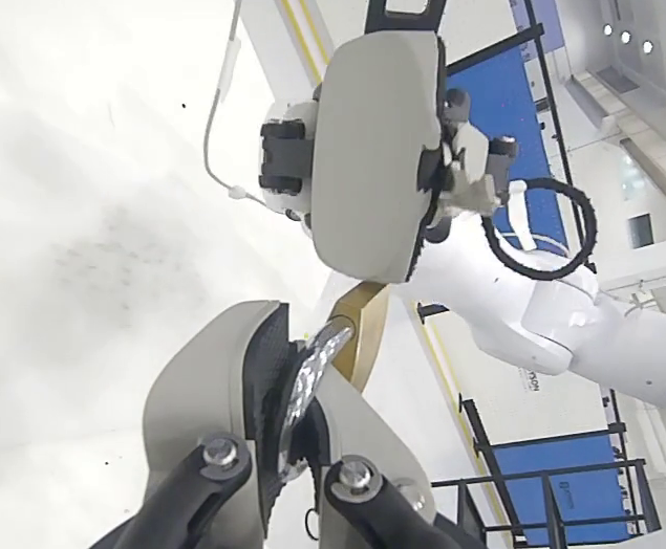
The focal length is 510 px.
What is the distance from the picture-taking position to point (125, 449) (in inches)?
12.33

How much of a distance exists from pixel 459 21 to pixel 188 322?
304.3 centimetres

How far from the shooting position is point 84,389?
0.295 meters

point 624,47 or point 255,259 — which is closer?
point 255,259

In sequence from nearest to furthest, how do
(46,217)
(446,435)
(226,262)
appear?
(46,217) < (226,262) < (446,435)

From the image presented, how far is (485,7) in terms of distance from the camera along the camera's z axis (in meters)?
2.915

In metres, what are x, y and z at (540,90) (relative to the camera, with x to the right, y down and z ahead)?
(1.168, -1.029, 3.059)

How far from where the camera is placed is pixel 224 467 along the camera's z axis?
0.086 metres

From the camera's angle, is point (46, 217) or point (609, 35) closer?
point (46, 217)

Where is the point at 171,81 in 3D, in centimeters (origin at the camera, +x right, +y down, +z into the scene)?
(-15.1, -18.0, 48.5)

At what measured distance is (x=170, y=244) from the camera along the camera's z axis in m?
0.412

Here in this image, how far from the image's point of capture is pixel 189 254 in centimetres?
43.3

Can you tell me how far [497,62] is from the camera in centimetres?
304.1

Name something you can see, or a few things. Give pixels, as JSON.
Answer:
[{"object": "silver key", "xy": [312, 367]}]

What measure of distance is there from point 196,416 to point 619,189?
24.404 feet

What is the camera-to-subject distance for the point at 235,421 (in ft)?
0.334

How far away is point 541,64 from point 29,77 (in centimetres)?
314.1

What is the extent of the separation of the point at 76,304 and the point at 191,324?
0.114 m
